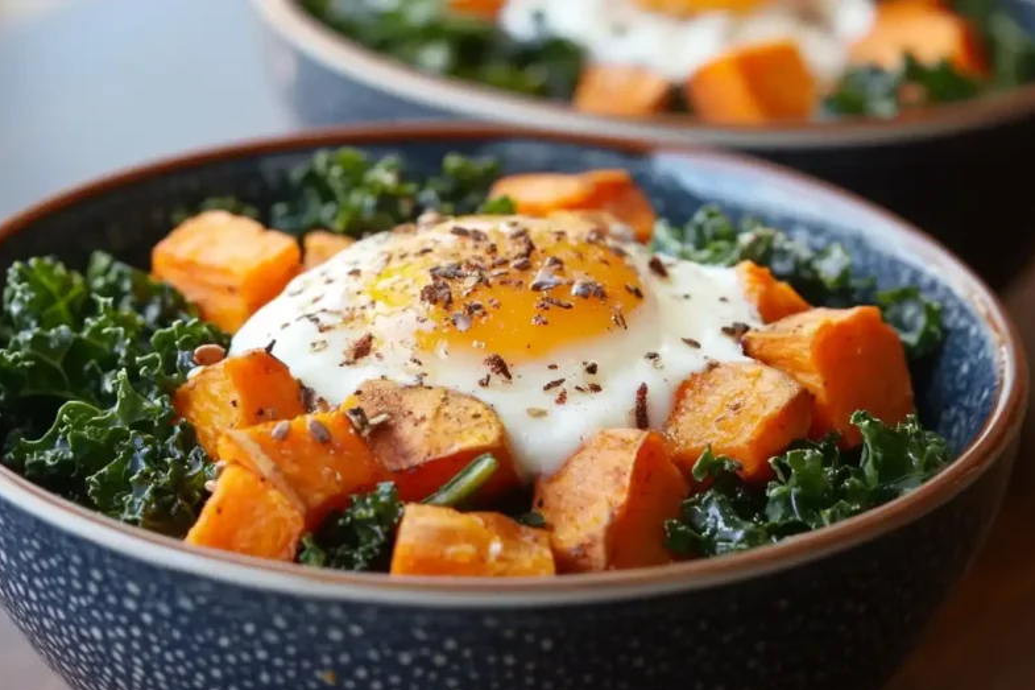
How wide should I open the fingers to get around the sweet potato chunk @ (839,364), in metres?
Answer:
0.026 metres
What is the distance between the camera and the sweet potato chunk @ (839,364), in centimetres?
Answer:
37.4 centimetres
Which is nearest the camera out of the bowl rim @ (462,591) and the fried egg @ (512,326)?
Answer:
the bowl rim
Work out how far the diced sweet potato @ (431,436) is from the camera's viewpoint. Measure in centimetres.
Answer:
35.1 centimetres
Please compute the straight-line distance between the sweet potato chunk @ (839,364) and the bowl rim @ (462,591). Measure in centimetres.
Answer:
9.6 centimetres
